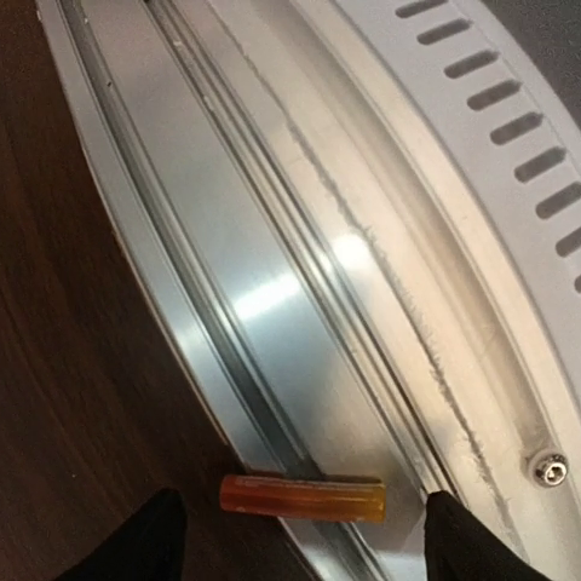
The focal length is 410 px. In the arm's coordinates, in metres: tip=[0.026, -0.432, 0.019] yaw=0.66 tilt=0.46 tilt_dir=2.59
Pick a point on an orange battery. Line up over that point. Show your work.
Orange battery: at (301, 496)
Where the gripper would land: (307, 506)
Gap right in the picture ≈ -0.002 m
Gap up in the picture ≈ 0.003 m
Picture right, in the arm's axes = (cos(yaw), sin(yaw)) = (cos(0.66), sin(0.66)) = (0.790, 0.613)
Picture up, in the arm's axes = (-sin(yaw), cos(yaw)) = (-0.613, 0.790)
Move = gap right × picture right + gap up × picture up = -0.002 × (0.790, 0.613) + 0.003 × (-0.613, 0.790) = (-0.003, 0.001) m
Target = tip + move = (0.026, -0.432) + (-0.003, 0.001) = (0.023, -0.431) m
Distance to move = √((-0.003)² + 0.001²) = 0.003 m
Already lined up (within 0.02 m)? 0.003 < 0.02, so yes
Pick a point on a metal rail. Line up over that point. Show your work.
Metal rail: at (266, 304)
Where the gripper would land: (307, 506)
Gap right in the picture ≈ -0.011 m
Gap up in the picture ≈ 0.053 m
Picture right, in the arm's axes = (cos(yaw), sin(yaw)) = (cos(0.66), sin(0.66)) = (0.790, 0.613)
Picture up, in the arm's axes = (-sin(yaw), cos(yaw)) = (-0.613, 0.790)
Move = gap right × picture right + gap up × picture up = -0.011 × (0.790, 0.613) + 0.053 × (-0.613, 0.790) = (-0.041, 0.035) m
Target = tip + move = (0.026, -0.432) + (-0.041, 0.035) = (-0.015, -0.397) m
Distance to move = √((-0.041)² + 0.035²) = 0.054 m
Already lined up (within 0.02 m)? 0.054 ≥ 0.02, so no
